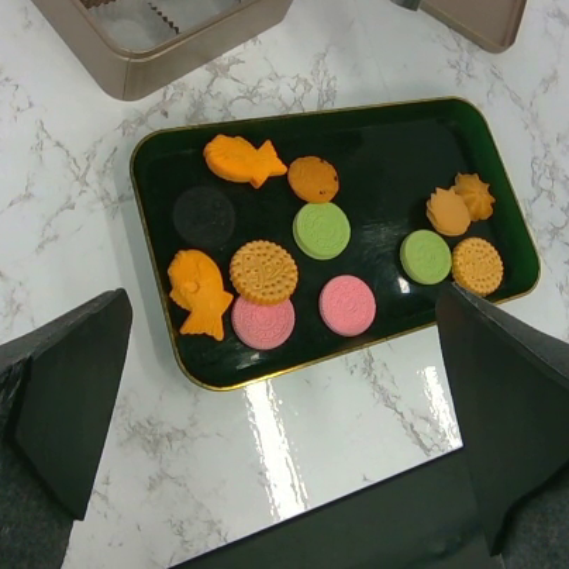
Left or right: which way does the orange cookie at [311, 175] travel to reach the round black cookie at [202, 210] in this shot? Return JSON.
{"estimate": "left"}
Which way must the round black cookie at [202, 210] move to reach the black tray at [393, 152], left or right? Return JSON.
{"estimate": "right"}
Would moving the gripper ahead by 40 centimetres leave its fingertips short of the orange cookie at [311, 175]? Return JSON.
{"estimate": false}
